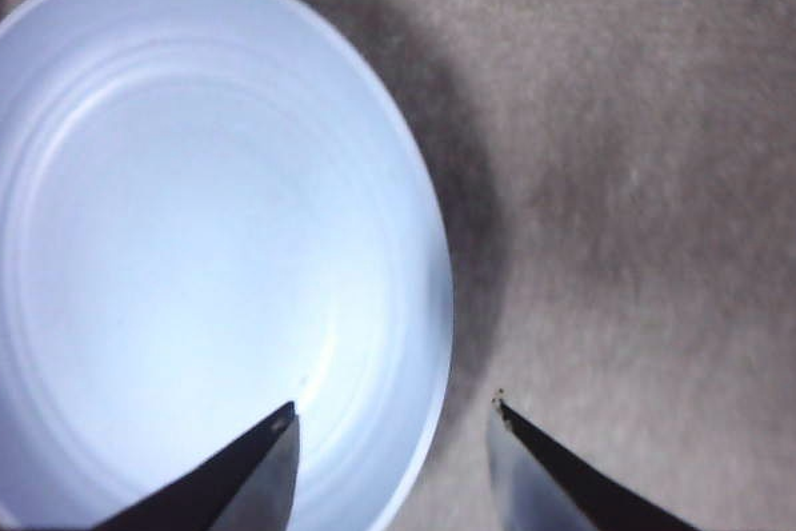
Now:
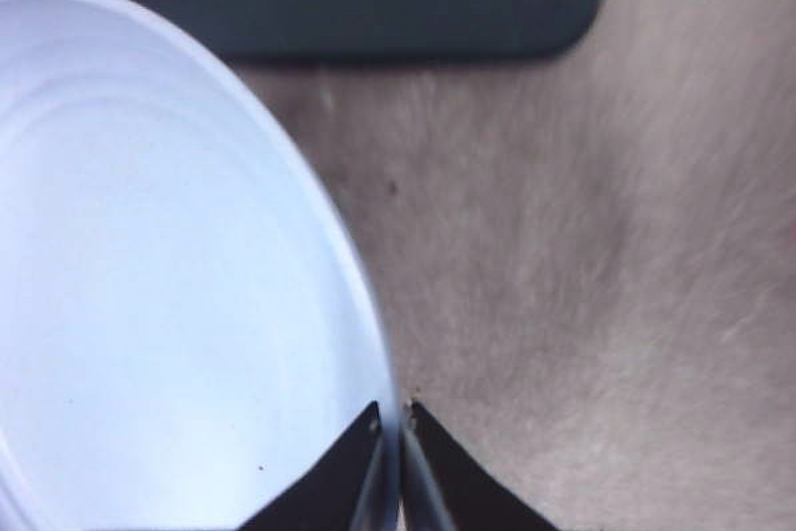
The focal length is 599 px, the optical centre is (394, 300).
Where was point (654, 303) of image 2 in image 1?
[711, 234]
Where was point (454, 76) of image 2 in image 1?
out of view
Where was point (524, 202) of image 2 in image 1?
[525, 81]
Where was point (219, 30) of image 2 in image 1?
out of view
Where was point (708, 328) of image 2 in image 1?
[789, 271]
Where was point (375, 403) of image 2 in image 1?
on the gripper
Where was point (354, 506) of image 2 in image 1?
on the gripper
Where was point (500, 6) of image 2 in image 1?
out of view
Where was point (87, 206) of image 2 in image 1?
out of view
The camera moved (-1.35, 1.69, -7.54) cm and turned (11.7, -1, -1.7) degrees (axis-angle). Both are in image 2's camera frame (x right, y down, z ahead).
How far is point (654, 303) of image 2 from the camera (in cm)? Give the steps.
Match in image 1: (711, 234)
Lens distortion: small
Corrected for the turn = (711, 234) rotated by (-11.7, 1, 1.7) degrees = (725, 366)
Parallax in x = 725 - 654 = 71 px
Pixels from centre = 725 - 394 = 331 px
Depth = (focal length * move right - pixels from centre * move ahead) / parallax = (599 * (-1.35) - 331 * (-7.54)) / 71 = (-808.65 - (-2495.74)) / 71 = 1687.09 / 71 = 23.8 cm
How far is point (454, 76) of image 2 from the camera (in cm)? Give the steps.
Match in image 1: out of view, so can't triangulate
Depth ≈ 27.0 cm
